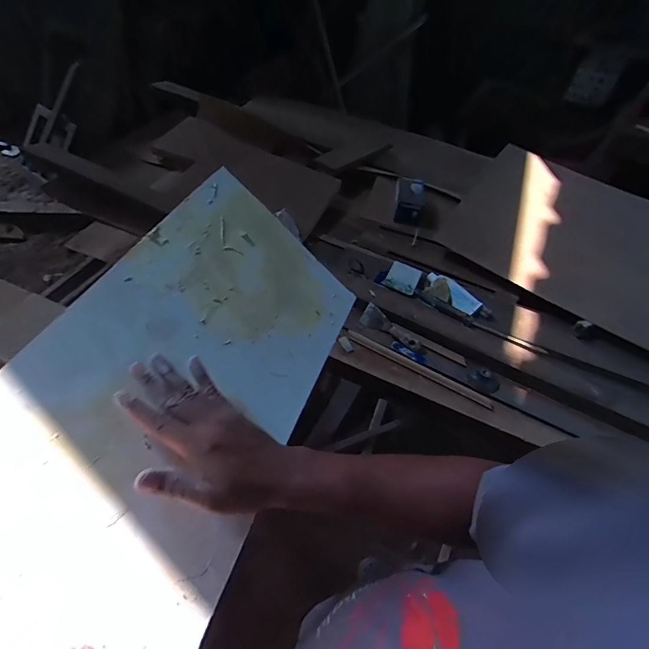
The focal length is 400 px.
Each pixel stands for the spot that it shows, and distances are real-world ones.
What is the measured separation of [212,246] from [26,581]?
0.378m

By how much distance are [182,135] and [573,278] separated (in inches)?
52.15

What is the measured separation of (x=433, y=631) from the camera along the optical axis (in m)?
0.312

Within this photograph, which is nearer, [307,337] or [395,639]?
[395,639]

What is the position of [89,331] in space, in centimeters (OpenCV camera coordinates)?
(-23.4, 0.7, 40.0)

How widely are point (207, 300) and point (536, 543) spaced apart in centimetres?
42.3

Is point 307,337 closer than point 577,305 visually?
Yes

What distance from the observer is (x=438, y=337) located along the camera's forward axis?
0.983m

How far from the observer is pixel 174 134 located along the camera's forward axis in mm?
1384

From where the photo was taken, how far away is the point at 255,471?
0.377m

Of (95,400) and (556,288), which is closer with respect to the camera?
(95,400)

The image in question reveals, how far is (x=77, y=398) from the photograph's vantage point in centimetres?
37.6

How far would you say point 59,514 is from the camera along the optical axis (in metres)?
0.339

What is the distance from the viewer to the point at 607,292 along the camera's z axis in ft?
3.686

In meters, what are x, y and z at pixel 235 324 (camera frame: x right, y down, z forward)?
(-0.114, 0.000, 0.513)

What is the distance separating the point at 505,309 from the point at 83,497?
1037 millimetres

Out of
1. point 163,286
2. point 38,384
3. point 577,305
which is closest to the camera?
point 38,384

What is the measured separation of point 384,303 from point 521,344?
1.162ft

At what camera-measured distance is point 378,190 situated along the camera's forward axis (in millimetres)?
1342

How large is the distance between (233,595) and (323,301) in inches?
44.85

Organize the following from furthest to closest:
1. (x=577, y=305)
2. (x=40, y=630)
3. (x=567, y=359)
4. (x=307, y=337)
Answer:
(x=577, y=305)
(x=567, y=359)
(x=307, y=337)
(x=40, y=630)

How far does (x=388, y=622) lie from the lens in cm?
35.3

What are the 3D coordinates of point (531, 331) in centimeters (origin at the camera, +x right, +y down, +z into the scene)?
(54.8, 1.8, 106.2)
